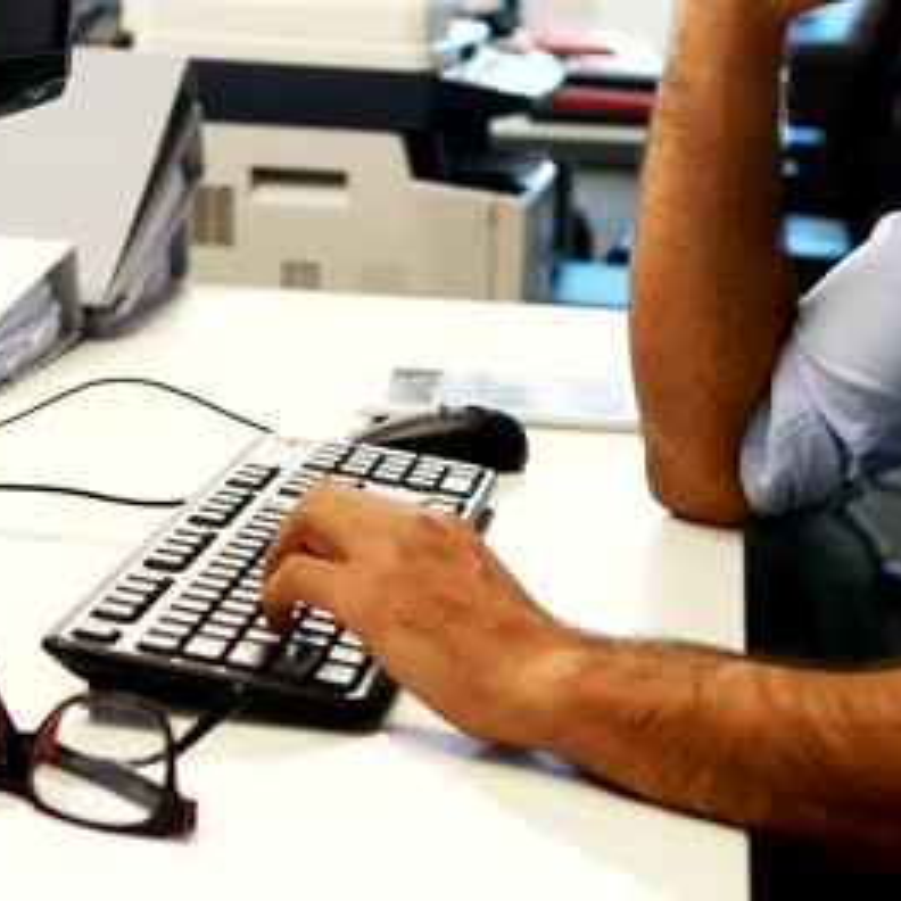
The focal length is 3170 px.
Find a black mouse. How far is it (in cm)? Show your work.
Location: (455, 435)
Edge pixels: (353, 435), (527, 441)
Span in pixels = √((527 - 353)² + (441 - 435)²) = 174 px
Actual span ≈ 11.1 cm
Distance from the camera = focal length × actual span / span in pixels = 3170 × 11.1 / 174 = 202.2 cm
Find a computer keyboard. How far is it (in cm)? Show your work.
Location: (223, 581)
Edge pixels: (90, 680), (486, 469)
Span in pixels = √((486 - 90)² + (680 - 469)²) = 449 px
Actual span ≈ 23.1 cm
Distance from the camera = focal length × actual span / span in pixels = 3170 × 23.1 / 449 = 163.1 cm
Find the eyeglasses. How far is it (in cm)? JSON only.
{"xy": [56, 755], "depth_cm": 152.5}
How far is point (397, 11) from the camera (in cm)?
284.1
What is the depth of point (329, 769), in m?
1.544
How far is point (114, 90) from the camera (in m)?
2.486
